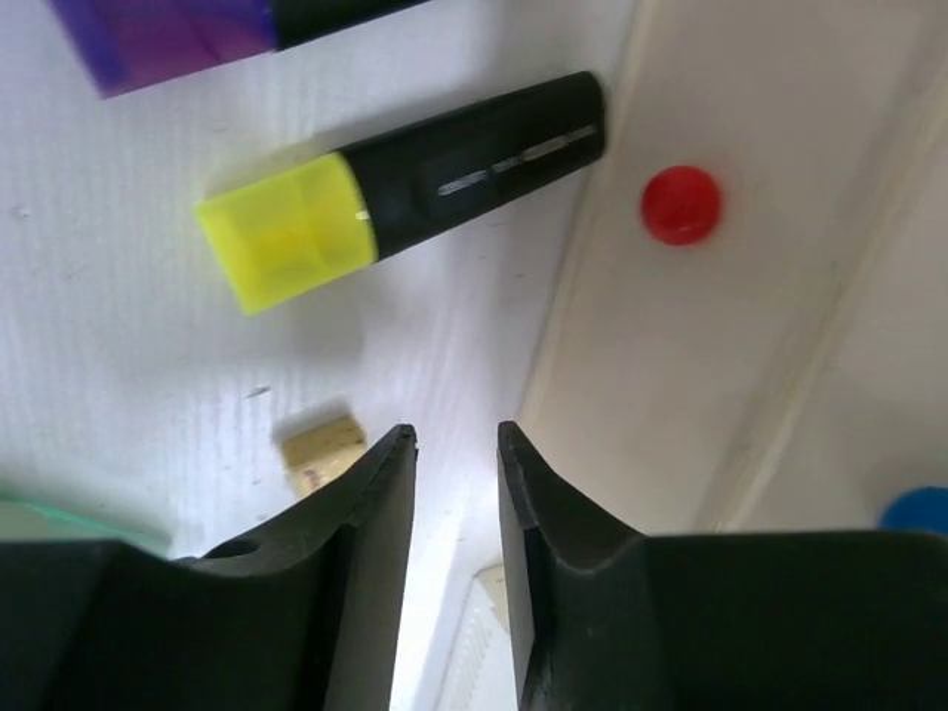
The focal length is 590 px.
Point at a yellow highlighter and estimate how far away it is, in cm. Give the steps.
Position in the image: (400, 185)
Opposite edges: (390, 132), (435, 235)
Apparent size = √((435 - 390)² + (235 - 132)²) = 112 px
Real size ≈ 2.5 cm
Distance from the camera = focal length · real size / apparent size = 590 · 2.5 / 112 = 13.2 cm
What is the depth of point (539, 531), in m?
0.079
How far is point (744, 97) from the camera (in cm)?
13.1
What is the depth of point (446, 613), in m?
0.243
